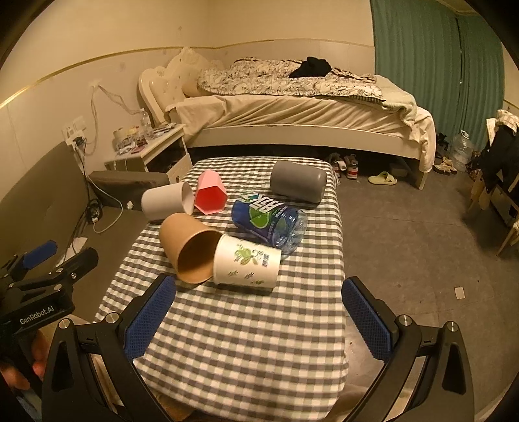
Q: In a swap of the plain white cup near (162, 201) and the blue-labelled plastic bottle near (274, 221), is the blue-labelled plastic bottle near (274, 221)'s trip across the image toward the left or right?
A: left
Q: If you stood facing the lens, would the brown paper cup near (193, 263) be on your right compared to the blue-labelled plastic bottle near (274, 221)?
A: yes
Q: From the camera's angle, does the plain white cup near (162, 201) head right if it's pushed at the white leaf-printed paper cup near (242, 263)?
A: yes
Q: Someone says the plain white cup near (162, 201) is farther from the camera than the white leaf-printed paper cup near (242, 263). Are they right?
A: yes
